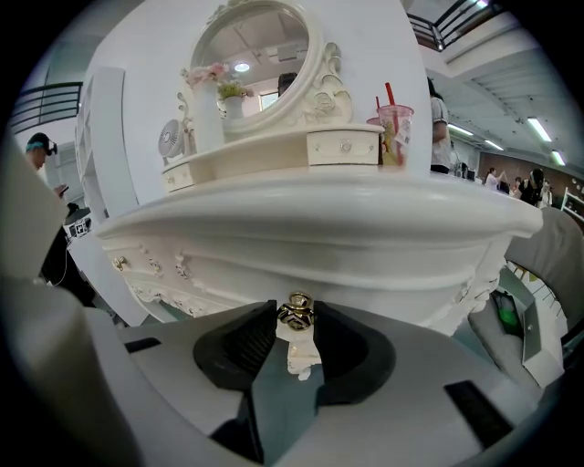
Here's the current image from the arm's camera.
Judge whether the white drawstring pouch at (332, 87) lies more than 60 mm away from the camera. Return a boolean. Not in frame.
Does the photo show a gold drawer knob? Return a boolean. True
